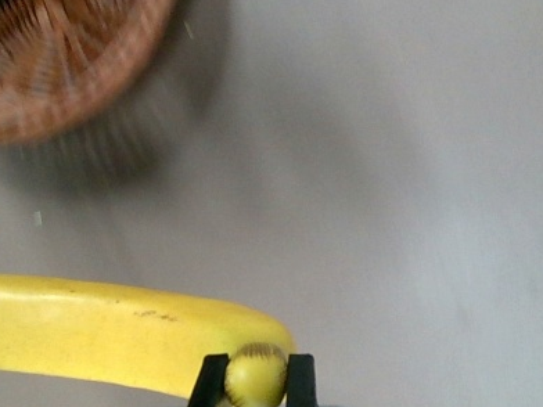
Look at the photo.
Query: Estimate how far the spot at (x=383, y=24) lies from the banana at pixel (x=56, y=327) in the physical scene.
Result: about 27.4 cm
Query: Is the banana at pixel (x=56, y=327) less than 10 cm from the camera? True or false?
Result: false
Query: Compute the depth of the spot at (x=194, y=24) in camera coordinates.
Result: about 37.6 cm
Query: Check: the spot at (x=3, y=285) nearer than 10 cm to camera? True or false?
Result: false
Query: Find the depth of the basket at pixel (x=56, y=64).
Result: about 37.3 cm
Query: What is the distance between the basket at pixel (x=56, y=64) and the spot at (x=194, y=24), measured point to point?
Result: about 9.9 cm
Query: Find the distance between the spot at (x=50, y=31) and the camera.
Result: about 37.6 cm
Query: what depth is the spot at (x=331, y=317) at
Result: about 36.4 cm
